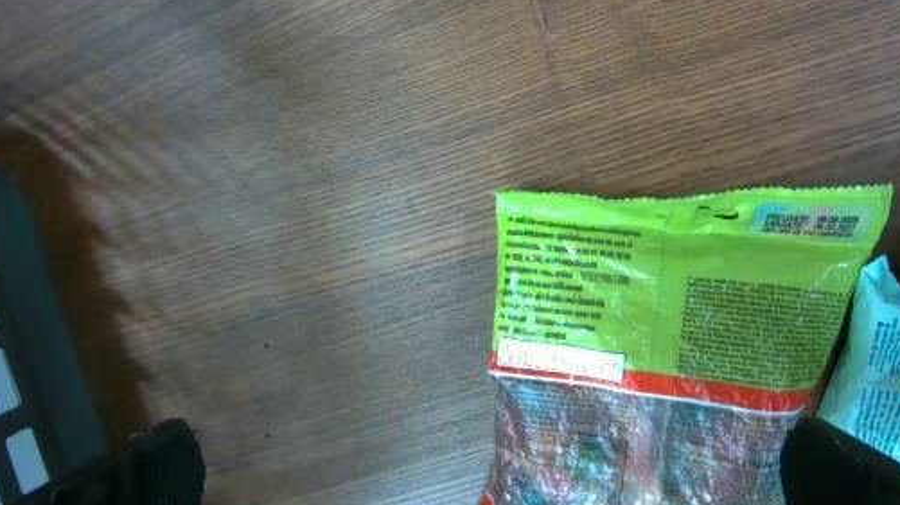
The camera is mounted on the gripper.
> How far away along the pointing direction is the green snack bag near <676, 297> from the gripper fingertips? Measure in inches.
around 4.7 in
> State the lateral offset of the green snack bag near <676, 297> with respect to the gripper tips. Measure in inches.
right: 2.7 in
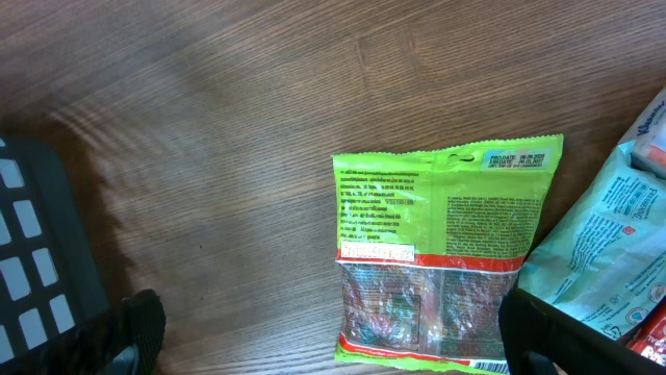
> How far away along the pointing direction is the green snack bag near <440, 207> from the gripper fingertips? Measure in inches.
around 4.7 in
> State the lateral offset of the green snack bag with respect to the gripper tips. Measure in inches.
right: 2.7 in
